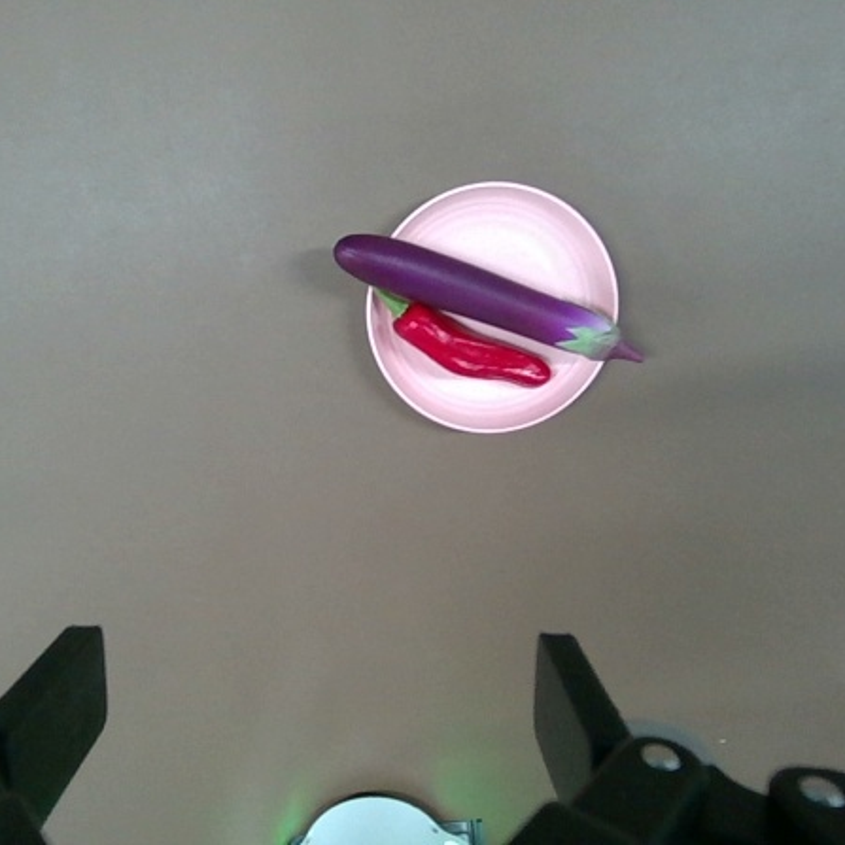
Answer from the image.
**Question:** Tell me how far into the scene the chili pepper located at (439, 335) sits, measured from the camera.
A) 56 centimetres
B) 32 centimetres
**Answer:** A) 56 centimetres

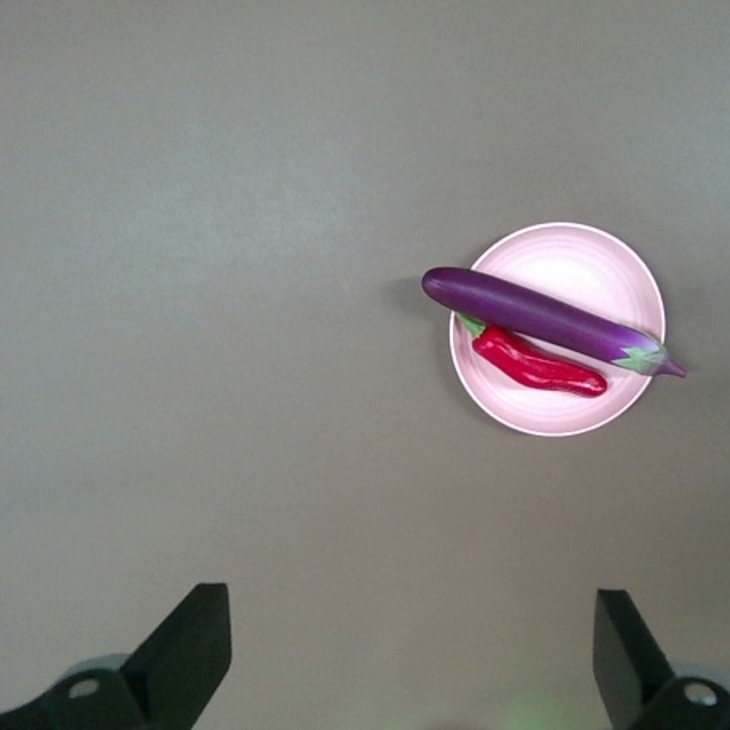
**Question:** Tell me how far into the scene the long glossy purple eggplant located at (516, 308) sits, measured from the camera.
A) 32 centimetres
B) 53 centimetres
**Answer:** B) 53 centimetres

